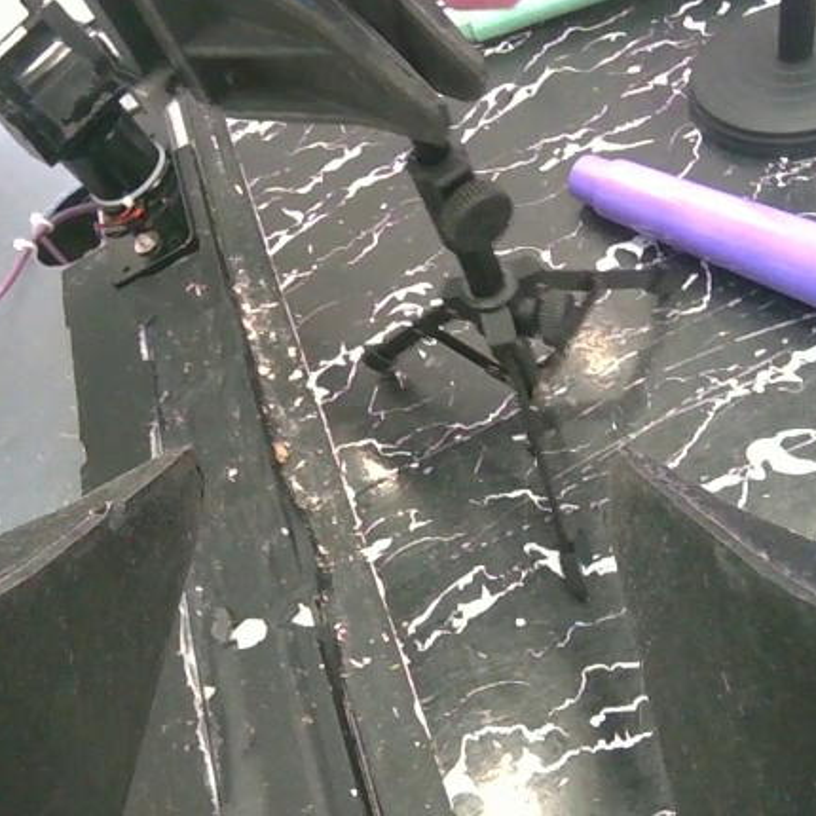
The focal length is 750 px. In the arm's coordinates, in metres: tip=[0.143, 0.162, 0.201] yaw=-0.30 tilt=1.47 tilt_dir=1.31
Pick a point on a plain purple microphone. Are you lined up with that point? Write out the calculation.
Plain purple microphone: pixel (790, 257)
Going straight down, the gripper lands at: (571, 671)
Gap right in the image ≈ 0.119 m
Gap up in the image ≈ 0.153 m
Image right, in the arm's axes = (cos(yaw), sin(yaw)) = (cos(-0.30), sin(-0.30)) = (0.955, -0.296)
Image up, in the arm's axes = (-sin(yaw), cos(yaw)) = (0.296, 0.955)
Move = gap right × image right + gap up × image up = 0.119 × (0.955, -0.296) + 0.153 × (0.296, 0.955) = (0.159, 0.111) m
Goal = tip + move = (0.143, 0.162) + (0.159, 0.111) = (0.302, 0.273) m
Distance to move = √(0.159² + 0.111²) = 0.194 m
Lined up (within 0.02 m)? 0.194 ≥ 0.02, so no
